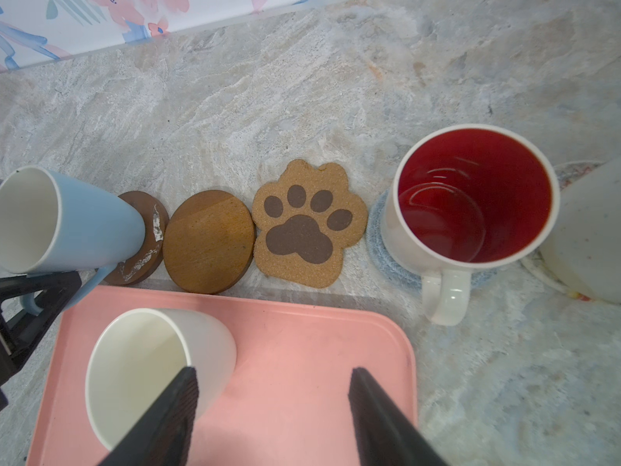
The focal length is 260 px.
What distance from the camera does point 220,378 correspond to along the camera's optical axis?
0.631 feet

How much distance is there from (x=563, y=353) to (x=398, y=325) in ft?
0.366

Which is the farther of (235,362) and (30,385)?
(30,385)

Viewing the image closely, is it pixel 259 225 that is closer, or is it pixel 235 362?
pixel 235 362

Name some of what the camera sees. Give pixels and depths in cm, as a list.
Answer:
- cream mug (162, 363): 21.7 cm
- light-blue mug (57, 225): 17.9 cm
- pink tray (303, 354): 24.0 cm
- worn brown wooden coaster (152, 238): 27.9 cm
- bare wooden round (208, 242): 26.9 cm
- red-inside mug (472, 202): 23.8 cm

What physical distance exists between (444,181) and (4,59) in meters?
0.783

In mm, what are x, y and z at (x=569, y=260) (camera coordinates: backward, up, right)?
(-198, -17, 166)

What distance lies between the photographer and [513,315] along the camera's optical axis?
0.232 m

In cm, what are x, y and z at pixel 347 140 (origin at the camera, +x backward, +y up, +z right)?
(-28.7, 9.2, 3.6)

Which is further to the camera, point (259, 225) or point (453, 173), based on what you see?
point (259, 225)

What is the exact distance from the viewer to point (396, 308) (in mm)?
243

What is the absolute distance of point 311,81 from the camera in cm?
31.1

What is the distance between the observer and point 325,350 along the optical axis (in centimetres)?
23.8

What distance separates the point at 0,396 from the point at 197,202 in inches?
8.07

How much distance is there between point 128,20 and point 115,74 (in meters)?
0.084

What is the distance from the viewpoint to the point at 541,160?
17.0cm

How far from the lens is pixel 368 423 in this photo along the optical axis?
0.080 meters

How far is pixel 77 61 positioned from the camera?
15.42 inches
